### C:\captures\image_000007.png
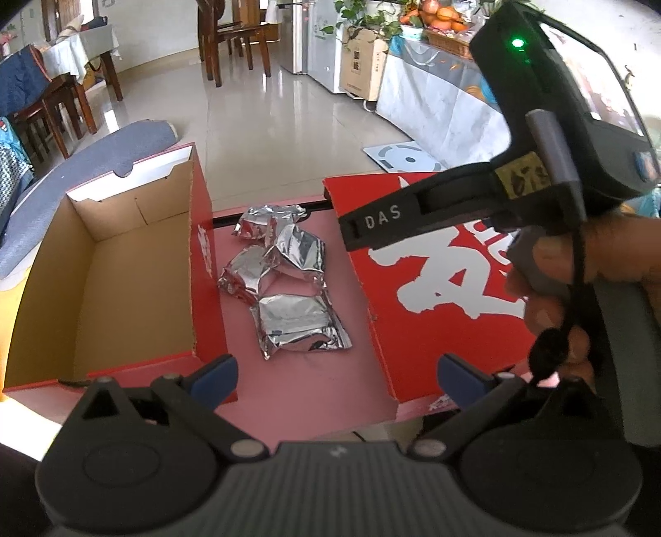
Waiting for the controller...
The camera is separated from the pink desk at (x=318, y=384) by 293 millimeters.
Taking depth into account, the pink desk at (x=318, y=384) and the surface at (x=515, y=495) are 266 millimeters apart.
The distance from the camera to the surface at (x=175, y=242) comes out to 400 millimeters.
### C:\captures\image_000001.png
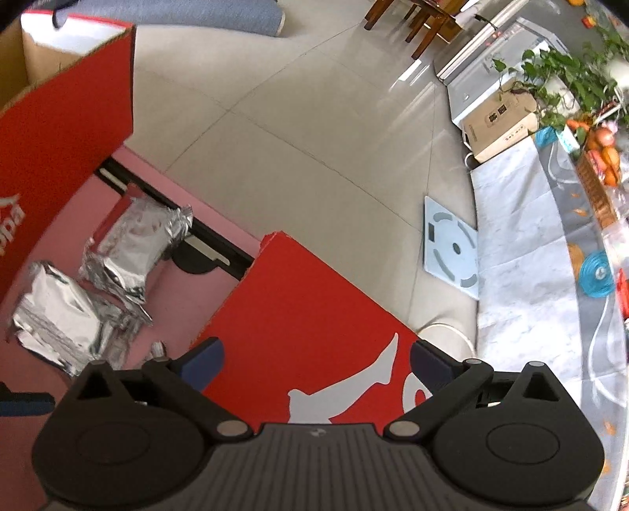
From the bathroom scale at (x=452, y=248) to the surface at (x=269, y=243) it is 721 millimeters.
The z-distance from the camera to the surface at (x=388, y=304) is 626 millimeters.
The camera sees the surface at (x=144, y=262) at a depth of 166 millimeters.
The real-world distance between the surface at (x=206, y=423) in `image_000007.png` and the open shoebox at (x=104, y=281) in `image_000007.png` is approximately 427 millimeters.
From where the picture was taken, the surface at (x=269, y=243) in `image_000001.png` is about 197 millimeters away.
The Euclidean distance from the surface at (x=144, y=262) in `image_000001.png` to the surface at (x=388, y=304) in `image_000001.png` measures 538 millimeters.
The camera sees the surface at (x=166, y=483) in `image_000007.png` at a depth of 42 millimeters.
